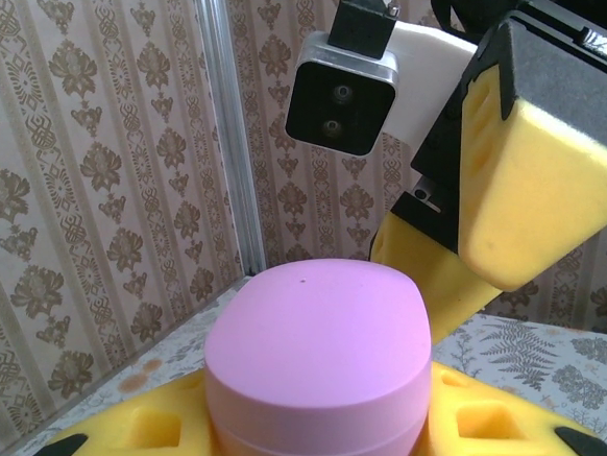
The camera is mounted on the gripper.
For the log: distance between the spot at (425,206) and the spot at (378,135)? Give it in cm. Approx. 4 cm.
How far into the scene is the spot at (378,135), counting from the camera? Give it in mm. Approx. 176 mm.
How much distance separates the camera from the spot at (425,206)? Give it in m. Approx. 0.18 m.
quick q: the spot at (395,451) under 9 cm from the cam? Yep.
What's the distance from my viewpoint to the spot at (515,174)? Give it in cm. Approx. 9 cm.
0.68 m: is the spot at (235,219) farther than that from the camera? Yep.
